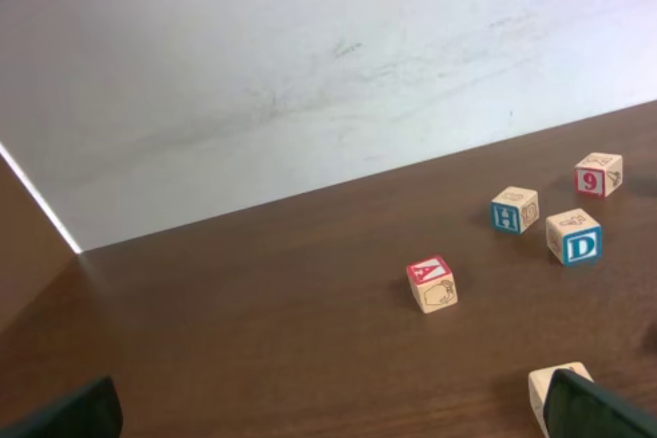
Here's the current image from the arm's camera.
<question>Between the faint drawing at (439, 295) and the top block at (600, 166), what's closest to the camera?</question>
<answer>the faint drawing</answer>
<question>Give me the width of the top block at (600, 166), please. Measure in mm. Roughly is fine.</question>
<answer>about 41 millimeters</answer>
